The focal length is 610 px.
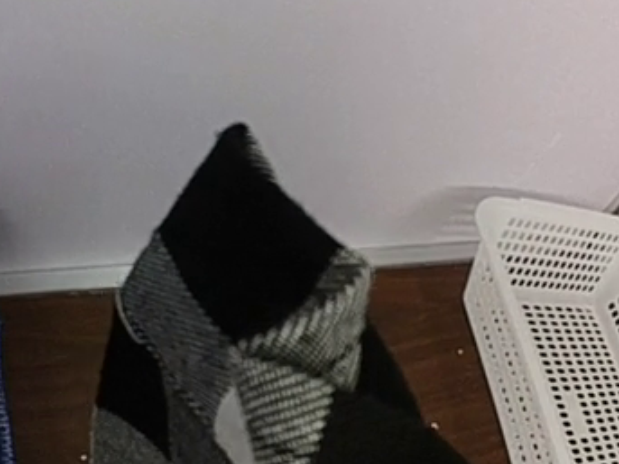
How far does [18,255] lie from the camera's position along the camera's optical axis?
1.473 ft

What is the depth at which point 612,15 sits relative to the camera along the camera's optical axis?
44.5 centimetres

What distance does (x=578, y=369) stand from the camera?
1.861 ft

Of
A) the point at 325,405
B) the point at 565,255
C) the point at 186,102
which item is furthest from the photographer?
the point at 565,255

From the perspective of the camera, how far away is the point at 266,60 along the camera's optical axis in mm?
390

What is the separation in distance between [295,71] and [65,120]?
0.514 ft

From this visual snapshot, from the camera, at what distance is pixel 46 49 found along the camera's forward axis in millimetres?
328

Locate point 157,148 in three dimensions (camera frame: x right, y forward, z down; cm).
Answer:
(-10.7, 41.9, -5.9)

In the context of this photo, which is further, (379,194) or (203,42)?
(379,194)

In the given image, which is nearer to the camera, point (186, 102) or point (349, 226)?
point (186, 102)

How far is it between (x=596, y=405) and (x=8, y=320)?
21.41 inches

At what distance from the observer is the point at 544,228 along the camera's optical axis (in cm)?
56.2

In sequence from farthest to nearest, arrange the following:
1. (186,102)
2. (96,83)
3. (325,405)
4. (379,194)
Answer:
1. (379,194)
2. (186,102)
3. (96,83)
4. (325,405)

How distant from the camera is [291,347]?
0.224 ft

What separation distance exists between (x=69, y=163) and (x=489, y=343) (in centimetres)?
37.6

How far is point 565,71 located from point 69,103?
0.40 meters

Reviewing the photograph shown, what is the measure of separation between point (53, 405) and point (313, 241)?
0.39 metres

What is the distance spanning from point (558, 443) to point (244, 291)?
0.38 m

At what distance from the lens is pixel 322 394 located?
2.53 inches

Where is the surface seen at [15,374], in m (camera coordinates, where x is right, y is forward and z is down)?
(-0.216, 0.400, 0.102)

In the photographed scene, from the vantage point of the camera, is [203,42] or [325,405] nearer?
[325,405]

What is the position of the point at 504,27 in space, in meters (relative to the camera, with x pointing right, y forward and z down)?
(0.147, 0.428, -0.156)

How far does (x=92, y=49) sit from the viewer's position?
0.34 metres
